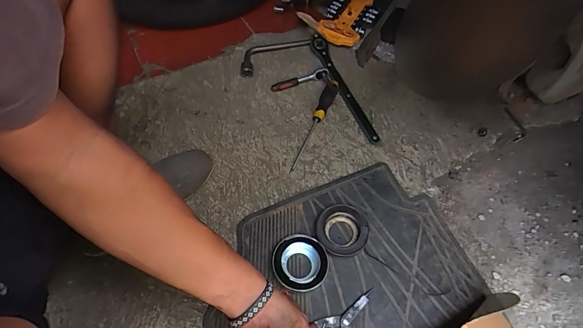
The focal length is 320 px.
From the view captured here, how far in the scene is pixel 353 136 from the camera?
2.400 feet

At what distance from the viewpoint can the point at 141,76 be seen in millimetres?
810

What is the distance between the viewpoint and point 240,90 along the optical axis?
79.6cm

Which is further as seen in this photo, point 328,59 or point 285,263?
point 328,59

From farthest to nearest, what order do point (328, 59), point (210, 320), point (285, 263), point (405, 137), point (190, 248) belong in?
1. point (328, 59)
2. point (405, 137)
3. point (285, 263)
4. point (210, 320)
5. point (190, 248)

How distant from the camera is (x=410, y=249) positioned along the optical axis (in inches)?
23.58

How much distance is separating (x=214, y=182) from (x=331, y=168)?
244 millimetres

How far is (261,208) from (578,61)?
675mm

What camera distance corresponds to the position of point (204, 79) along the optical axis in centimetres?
80.3

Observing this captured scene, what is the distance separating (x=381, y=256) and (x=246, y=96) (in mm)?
472

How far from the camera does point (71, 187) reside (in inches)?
11.51

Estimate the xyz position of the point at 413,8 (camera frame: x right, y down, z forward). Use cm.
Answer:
(23.3, -29.8, 62.1)

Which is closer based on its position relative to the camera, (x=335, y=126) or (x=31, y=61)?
(x=31, y=61)

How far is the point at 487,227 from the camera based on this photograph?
0.630m

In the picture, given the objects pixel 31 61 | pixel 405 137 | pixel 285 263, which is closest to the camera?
pixel 31 61

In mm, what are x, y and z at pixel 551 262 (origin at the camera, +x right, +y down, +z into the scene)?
(470, 178, 587)

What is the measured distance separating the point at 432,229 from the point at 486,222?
4.51 inches

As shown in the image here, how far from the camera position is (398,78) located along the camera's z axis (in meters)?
0.792

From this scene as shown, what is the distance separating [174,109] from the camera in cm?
75.4

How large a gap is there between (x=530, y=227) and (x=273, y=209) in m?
0.497

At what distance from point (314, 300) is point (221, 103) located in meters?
0.481

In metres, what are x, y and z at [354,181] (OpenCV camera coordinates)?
(0.128, 0.035, 0.666)

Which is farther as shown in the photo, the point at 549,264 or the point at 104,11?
the point at 549,264
